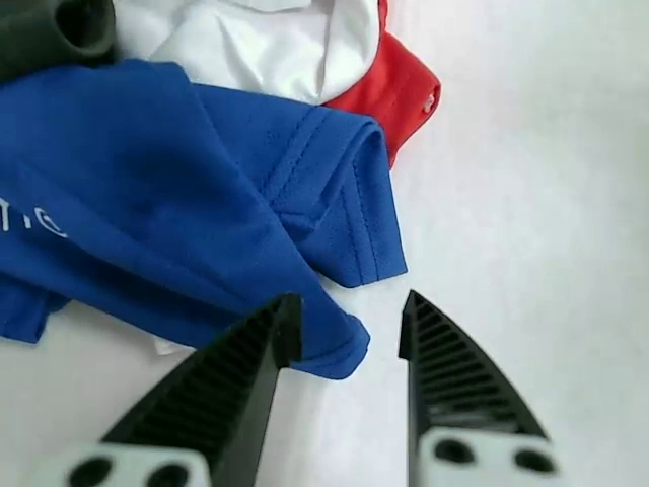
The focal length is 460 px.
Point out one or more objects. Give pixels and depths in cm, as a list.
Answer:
- blue shirt (173,202): 13.6 cm
- red shirt (390,91): 16.1 cm
- white shirt (264,45): 16.0 cm

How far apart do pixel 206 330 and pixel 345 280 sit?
0.177 ft

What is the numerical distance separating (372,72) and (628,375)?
13.9 cm

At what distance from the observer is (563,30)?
17.6 centimetres

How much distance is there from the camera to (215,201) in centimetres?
13.8

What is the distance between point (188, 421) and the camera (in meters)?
0.085

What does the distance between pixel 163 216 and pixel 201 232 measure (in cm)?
1.2

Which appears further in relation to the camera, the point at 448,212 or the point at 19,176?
the point at 448,212

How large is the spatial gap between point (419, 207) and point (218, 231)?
81mm

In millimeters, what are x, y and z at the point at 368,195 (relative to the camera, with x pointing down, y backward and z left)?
(-17, -161, -16)

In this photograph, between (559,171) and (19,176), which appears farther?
(559,171)

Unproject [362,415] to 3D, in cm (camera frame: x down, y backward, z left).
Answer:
(6.6, -17.5, -1.5)

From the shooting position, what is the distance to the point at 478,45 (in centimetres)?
18.2

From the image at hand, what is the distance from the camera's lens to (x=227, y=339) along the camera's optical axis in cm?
10.7

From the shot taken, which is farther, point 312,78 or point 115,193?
point 312,78

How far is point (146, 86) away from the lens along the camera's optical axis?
0.121 meters

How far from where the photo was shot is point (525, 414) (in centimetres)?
8.4

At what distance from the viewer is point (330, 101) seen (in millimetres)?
162
